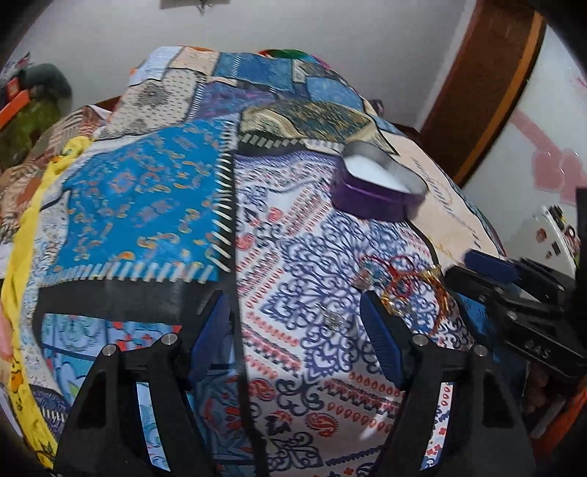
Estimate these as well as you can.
How far away does the purple heart-shaped tin near column 378, row 191 sit from the point where this was shot? Use a full sentence.
In this image, the depth of the purple heart-shaped tin near column 378, row 191 is roughly 17.3 centimetres.
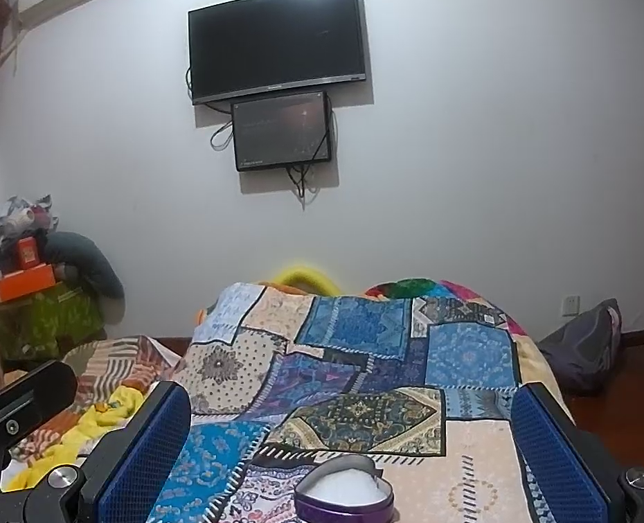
How far away does the dark bag near column 586, row 352 sit from the point where this was shot? Use a full sentence.
In this image, the depth of the dark bag near column 586, row 352 is roughly 139.6 centimetres.
